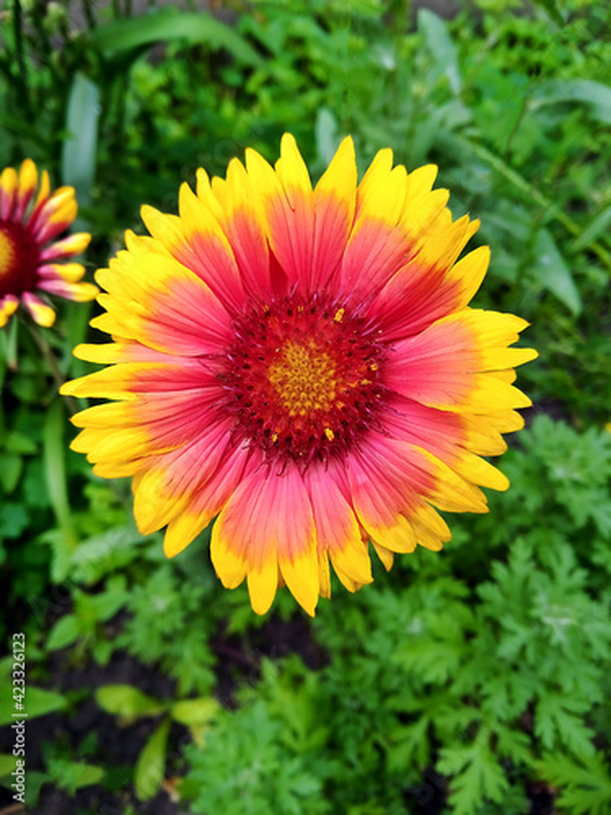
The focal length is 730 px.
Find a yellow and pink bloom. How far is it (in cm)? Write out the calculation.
Location: (302, 370)
Opposite edges: (214, 566), (390, 152)
Apparent size = sqrt((390 - 214)^2 + (566 - 152)^2) = 450 px
Real size: about 7.3 cm
Distance = focal length * real size / apparent size = 730 * 7.3 / 450 = 11.8 cm
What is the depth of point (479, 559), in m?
0.182
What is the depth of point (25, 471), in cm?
19.9
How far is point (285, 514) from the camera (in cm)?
11.9
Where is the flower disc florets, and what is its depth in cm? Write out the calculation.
Location: (303, 378)
Opposite edges: (295, 460), (313, 295)
Apparent size = sqrt((313 - 295)^2 + (460 - 295)^2) = 166 px
Real size: about 2.8 cm
Distance = focal length * real size / apparent size = 730 * 2.8 / 166 = 12.3 cm
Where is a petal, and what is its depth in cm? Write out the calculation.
Location: (285, 209)
Opposite edges: (282, 137), (303, 286)
Apparent size = sqrt((303 - 282)^2 + (286 - 137)^2) = 150 px
Real size: about 2.4 cm
Distance = focal length * real size / apparent size = 730 * 2.4 / 150 = 11.7 cm
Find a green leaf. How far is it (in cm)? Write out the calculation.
Location: (57, 488)
Opposite edges: (54, 400), (62, 579)
Apparent size = sqrt((62 - 54)^2 + (579 - 400)^2) = 179 px
Real size: about 4.5 cm
Distance = focal length * real size / apparent size = 730 * 4.5 / 179 = 18.4 cm
